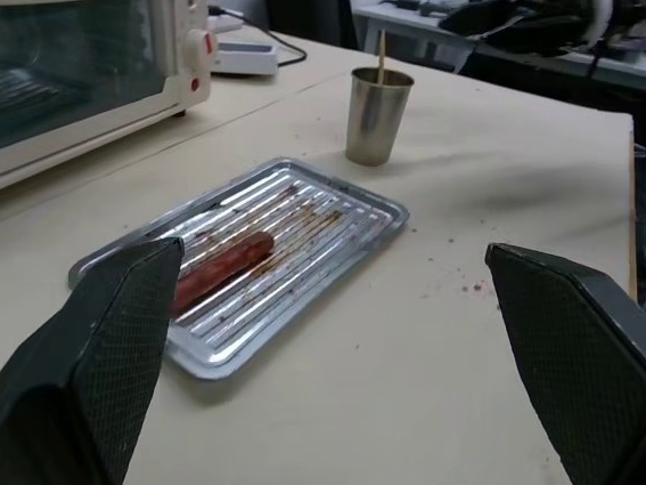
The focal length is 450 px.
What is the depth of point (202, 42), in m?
0.45
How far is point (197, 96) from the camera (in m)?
0.49
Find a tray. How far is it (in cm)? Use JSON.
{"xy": [326, 224], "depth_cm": 34.6}
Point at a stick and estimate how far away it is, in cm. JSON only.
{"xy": [379, 81], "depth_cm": 44.4}
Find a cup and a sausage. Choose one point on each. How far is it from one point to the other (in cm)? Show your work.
Cup: pixel (377, 104), depth ≈ 41.4 cm
Sausage: pixel (205, 277), depth ≈ 27.5 cm
Gap across the image ≈ 19.4 cm
Depth gap = 41.4 − 27.5 = 13.9 cm
Total distance = √(gap across the image² + depth gap²) = √(19.4² + 13.9²) = 23.9 cm
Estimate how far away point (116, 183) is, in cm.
37.7
